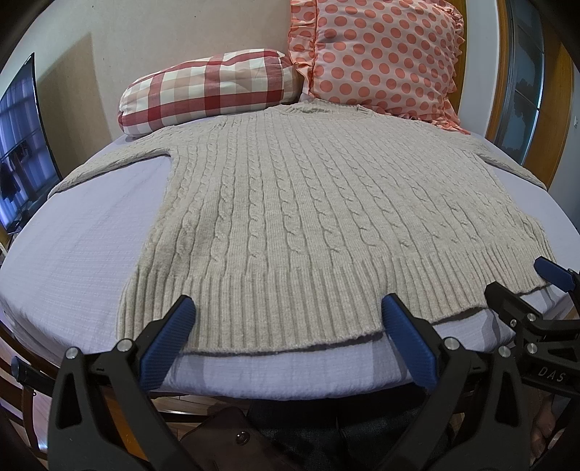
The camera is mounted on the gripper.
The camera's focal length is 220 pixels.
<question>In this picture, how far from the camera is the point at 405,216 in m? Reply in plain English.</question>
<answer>Its depth is about 0.157 m.</answer>
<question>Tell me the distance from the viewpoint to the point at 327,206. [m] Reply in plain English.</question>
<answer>The point at 327,206 sits about 0.166 m away.</answer>
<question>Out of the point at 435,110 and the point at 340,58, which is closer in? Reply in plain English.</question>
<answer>The point at 340,58, by the look of it.</answer>
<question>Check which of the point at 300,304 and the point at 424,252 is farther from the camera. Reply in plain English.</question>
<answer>I'd go with the point at 424,252.</answer>
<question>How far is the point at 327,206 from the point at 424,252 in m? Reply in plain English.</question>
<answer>0.079 m or so.</answer>
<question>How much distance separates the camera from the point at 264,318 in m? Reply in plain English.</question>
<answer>0.103 m.</answer>
